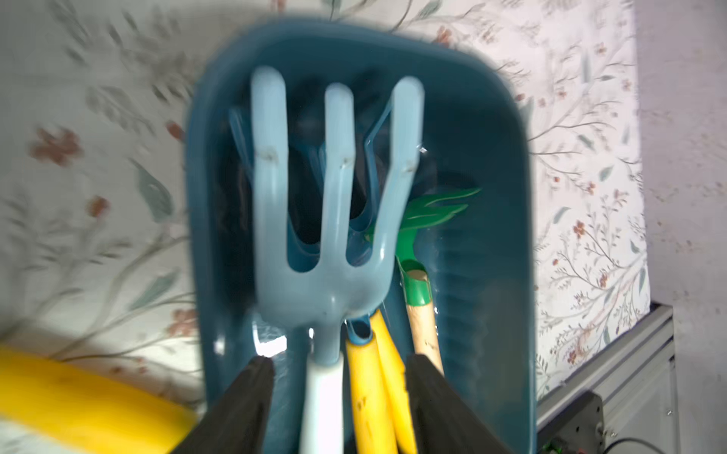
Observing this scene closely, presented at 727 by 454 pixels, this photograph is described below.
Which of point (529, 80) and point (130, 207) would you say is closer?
point (130, 207)

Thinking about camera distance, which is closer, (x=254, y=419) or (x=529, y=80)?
(x=254, y=419)

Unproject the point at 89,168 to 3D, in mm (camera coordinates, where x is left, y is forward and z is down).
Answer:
(118, 118, -25)

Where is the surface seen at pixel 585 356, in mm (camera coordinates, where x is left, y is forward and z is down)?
(-275, 290, 141)

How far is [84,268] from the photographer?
11.8 centimetres

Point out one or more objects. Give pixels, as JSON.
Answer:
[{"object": "pale blue rake", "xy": [326, 275]}]

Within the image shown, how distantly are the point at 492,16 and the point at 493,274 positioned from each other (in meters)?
0.197

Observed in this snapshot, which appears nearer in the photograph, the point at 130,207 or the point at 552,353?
the point at 130,207

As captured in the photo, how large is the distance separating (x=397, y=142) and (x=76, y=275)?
0.510ft

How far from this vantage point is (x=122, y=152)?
0.122 m

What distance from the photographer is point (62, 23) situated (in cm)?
11.2

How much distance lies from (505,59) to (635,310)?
0.358 metres

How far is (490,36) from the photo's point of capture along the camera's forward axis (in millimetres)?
207

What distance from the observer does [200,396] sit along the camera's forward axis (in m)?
0.138

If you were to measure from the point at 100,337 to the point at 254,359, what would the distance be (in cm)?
9.2

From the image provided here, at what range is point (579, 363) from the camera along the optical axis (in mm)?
285

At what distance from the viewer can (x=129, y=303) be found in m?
0.125

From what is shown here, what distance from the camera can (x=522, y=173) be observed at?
0.135 meters
